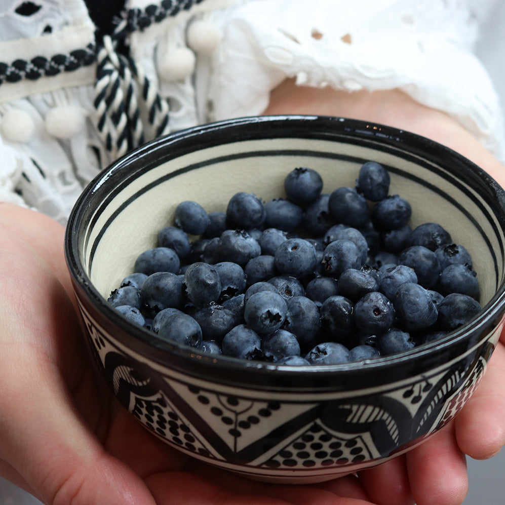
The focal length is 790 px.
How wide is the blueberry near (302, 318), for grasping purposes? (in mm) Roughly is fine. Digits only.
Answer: 14
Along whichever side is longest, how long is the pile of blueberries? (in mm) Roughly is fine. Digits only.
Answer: 121
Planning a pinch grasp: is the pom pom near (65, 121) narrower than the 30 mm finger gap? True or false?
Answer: True.
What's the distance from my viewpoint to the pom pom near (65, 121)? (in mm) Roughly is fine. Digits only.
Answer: 344
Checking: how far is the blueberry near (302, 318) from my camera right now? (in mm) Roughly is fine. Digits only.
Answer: 245
